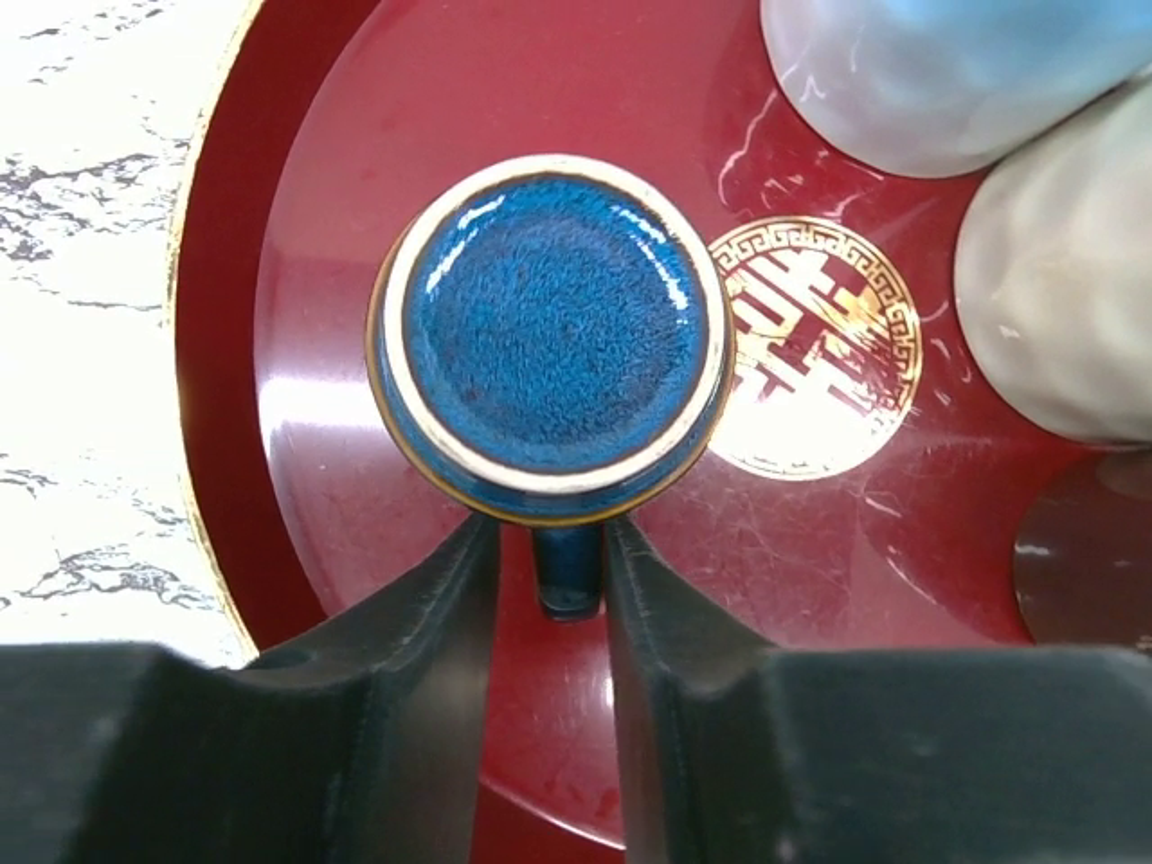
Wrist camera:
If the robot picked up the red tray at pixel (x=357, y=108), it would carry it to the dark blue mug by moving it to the right in the frame.
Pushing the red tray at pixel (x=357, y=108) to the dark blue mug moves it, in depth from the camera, closer
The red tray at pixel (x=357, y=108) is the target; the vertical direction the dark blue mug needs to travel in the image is up.
